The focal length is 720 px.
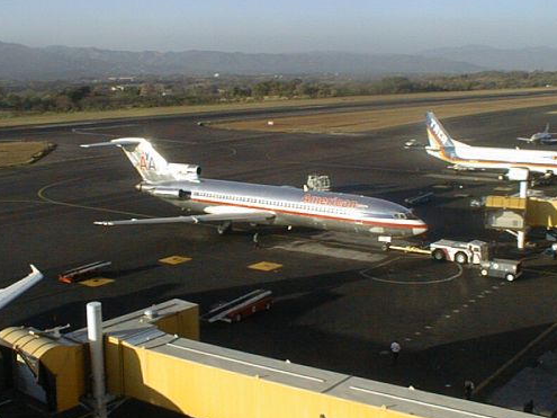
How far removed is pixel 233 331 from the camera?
33143mm

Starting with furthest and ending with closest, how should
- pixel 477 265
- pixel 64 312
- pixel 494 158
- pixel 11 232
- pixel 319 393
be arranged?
pixel 494 158 > pixel 11 232 > pixel 477 265 > pixel 64 312 > pixel 319 393

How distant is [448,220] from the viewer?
5755cm

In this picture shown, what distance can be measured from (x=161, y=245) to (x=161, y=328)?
28.2 m

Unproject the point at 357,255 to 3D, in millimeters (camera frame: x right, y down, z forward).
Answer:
(5118, 2996, 46935)

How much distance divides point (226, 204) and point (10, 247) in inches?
606

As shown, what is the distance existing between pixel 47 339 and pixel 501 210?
33.2m

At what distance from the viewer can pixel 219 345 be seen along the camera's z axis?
3156 centimetres

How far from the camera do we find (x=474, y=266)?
43.9 meters

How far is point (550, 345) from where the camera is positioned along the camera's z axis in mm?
31420

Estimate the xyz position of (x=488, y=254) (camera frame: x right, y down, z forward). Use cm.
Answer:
(1310, 280, 4512)

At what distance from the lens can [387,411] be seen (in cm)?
1579

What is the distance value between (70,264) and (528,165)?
166 ft

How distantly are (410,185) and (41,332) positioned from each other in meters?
56.9

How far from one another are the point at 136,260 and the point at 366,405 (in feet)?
104

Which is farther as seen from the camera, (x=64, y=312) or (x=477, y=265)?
(x=477, y=265)

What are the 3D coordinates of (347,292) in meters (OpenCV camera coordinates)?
(3.70, 4.49, 39.01)

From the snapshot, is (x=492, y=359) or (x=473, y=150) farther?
(x=473, y=150)

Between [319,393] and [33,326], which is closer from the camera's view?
[319,393]

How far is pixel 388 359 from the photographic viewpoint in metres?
29.7

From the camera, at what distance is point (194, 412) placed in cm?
1872

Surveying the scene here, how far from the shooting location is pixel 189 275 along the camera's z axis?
42411 millimetres

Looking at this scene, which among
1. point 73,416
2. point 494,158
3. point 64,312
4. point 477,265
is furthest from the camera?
point 494,158
